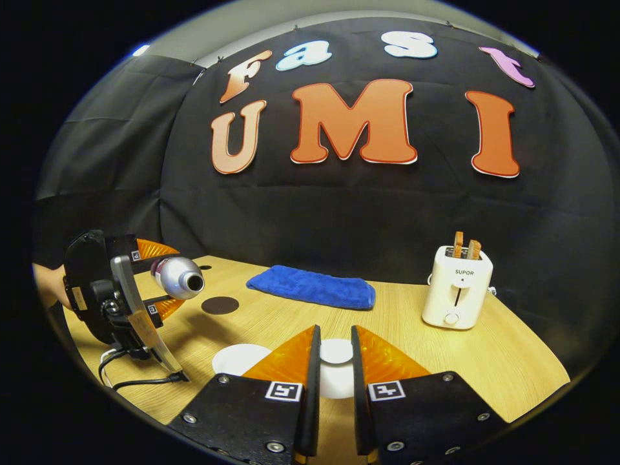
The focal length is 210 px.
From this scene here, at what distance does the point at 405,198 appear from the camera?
1.613 ft

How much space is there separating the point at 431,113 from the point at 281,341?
27.04 inches

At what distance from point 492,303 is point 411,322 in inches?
9.82

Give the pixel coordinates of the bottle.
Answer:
(176,276)

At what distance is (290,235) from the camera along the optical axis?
0.679 meters

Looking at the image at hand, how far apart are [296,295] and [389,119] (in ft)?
1.917

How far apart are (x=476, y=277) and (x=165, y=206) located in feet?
4.171

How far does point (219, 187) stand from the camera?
776 millimetres

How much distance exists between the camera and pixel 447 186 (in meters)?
0.423

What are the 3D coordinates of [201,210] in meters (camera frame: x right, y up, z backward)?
(-0.499, 0.116, -0.846)

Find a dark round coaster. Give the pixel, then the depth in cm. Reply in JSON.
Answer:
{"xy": [219, 305], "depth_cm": 45.8}

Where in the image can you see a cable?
[138, 381]

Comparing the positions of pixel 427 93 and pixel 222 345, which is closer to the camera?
pixel 222 345

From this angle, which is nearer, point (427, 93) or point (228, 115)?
point (427, 93)

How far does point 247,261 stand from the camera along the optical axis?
78.6cm

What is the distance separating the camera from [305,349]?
0.108 metres

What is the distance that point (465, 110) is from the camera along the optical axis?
327 mm

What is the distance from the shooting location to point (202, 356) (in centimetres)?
25.6

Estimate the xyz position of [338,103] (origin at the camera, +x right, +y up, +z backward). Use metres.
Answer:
(0.073, 0.444, -0.508)

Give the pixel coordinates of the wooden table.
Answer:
[499,362]

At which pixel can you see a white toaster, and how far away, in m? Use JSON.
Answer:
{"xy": [457, 287], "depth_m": 0.279}

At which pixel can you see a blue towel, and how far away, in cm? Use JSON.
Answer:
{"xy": [312, 288], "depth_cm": 53.6}
